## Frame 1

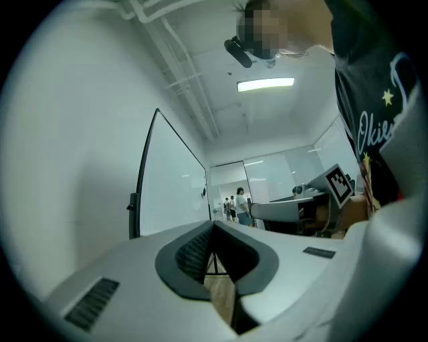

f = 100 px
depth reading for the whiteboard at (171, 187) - 59.6cm
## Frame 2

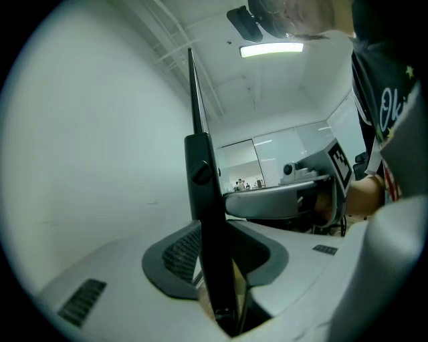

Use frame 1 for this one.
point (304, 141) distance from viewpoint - 238.3cm
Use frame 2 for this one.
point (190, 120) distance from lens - 172.6cm
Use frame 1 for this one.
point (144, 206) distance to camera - 36.8cm
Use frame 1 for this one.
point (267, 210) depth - 13.5cm
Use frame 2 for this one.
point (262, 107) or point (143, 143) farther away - point (262, 107)
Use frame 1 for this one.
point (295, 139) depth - 247.4cm
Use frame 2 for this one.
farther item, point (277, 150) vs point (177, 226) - point (277, 150)
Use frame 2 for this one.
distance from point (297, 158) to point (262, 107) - 160.1cm
